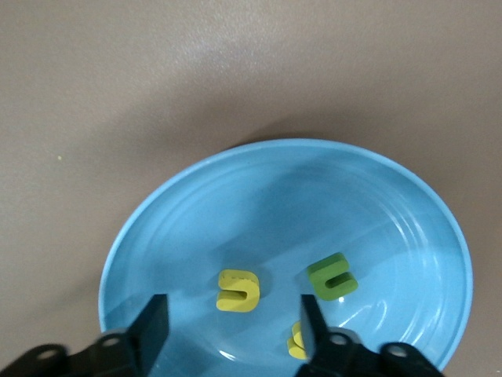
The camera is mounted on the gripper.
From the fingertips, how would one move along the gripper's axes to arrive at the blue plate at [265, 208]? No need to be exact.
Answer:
right: 1 inch / up: 2 inches / forward: 0 inches
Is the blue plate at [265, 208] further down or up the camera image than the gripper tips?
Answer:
up
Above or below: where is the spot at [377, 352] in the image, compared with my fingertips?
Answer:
below
